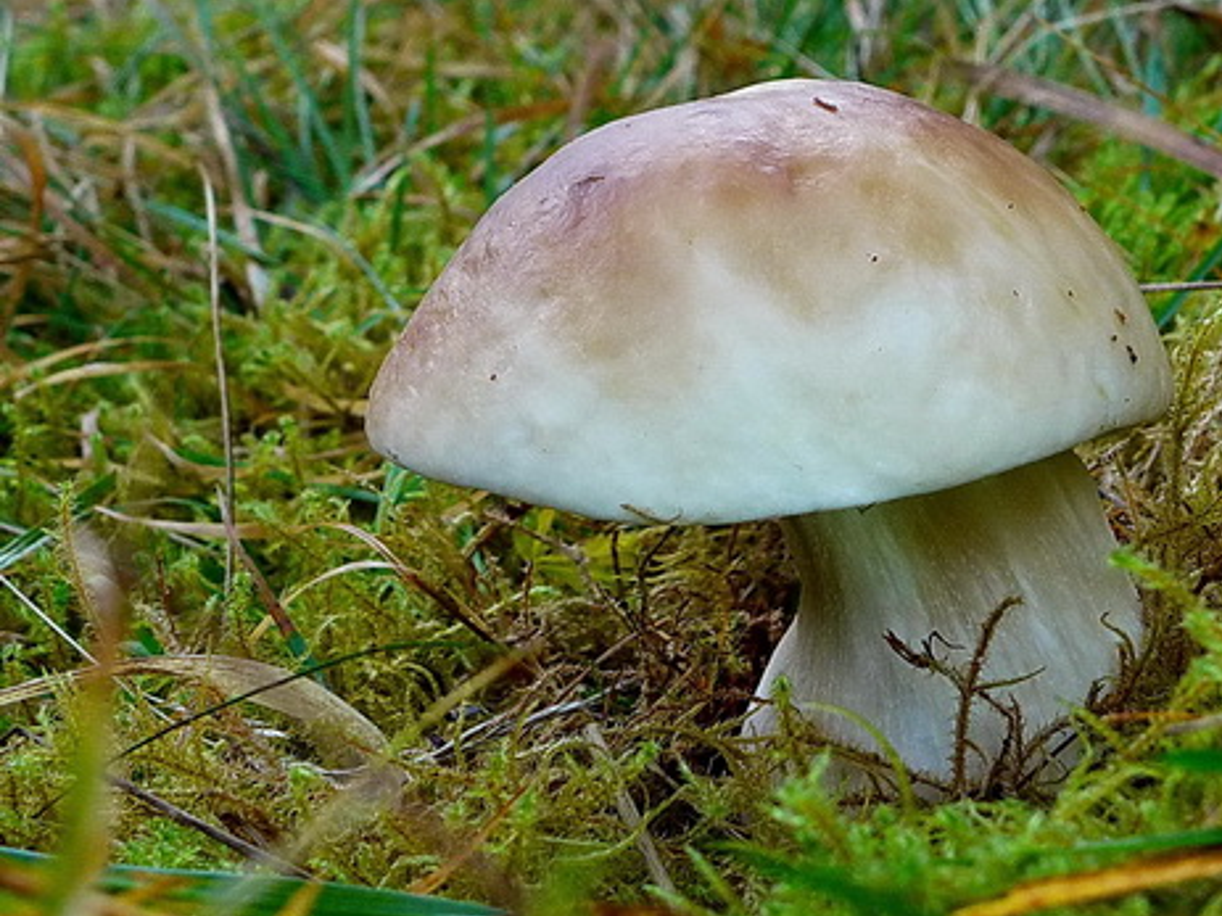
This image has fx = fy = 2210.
- the dried leaf seen at <1107, 885> camera range: 24.6 centimetres
- the white mushroom stem seen at <951, 611> depth estimate: 33.5 centimetres
- the mushroom seen at <811, 389> observed depth: 28.0 centimetres
- viewer distance to the spot at <550, 716>: 36.1 centimetres
